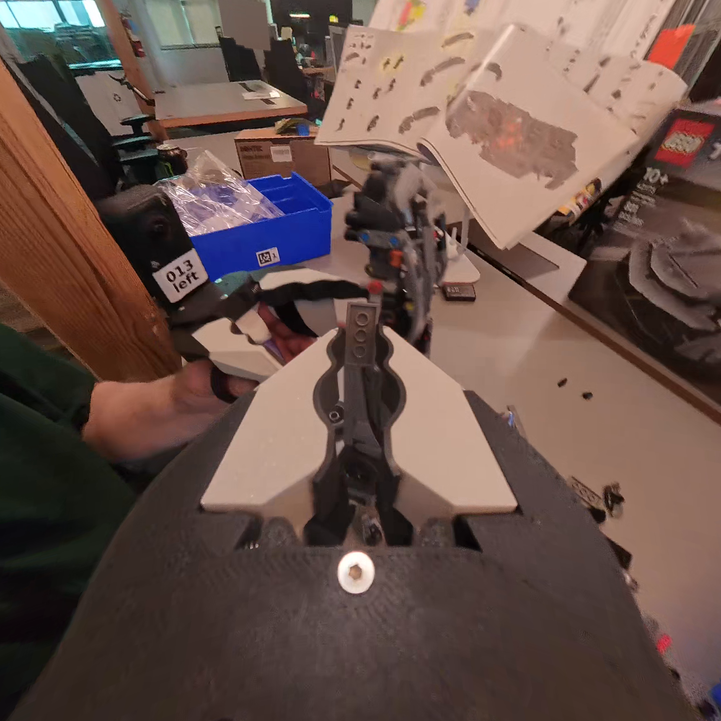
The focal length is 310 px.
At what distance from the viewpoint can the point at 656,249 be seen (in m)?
0.403

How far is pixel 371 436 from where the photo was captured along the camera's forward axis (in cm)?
24.7

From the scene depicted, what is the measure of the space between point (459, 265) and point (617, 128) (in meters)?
0.276

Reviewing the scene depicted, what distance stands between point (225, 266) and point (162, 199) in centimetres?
36.9

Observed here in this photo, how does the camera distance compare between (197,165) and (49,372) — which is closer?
(49,372)

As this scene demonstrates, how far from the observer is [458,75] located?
45.7 cm

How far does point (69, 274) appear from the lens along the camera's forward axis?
0.624 metres

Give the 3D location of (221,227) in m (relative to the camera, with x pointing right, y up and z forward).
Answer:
(-0.273, 0.259, 0.597)

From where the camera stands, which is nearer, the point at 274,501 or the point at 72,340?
the point at 274,501

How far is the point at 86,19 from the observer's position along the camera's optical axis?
4426 mm

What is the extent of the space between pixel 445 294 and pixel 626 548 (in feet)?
1.299

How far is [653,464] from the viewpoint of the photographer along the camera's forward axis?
34.2cm

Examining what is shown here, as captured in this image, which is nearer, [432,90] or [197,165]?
[432,90]

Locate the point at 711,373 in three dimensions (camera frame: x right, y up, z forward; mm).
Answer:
(439, -17, 391)

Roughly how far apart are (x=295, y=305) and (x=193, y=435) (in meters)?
0.206

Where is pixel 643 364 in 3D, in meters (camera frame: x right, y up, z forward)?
(0.398, -0.007, 0.439)

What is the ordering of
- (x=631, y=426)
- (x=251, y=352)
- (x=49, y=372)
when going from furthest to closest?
(x=631, y=426) → (x=49, y=372) → (x=251, y=352)

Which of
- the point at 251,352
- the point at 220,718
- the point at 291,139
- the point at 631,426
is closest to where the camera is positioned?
the point at 220,718

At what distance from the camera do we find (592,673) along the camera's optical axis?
0.040m

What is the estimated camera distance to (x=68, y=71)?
4.071 m

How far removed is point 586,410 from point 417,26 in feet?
2.152

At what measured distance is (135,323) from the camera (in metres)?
0.749

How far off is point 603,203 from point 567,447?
241.0 cm
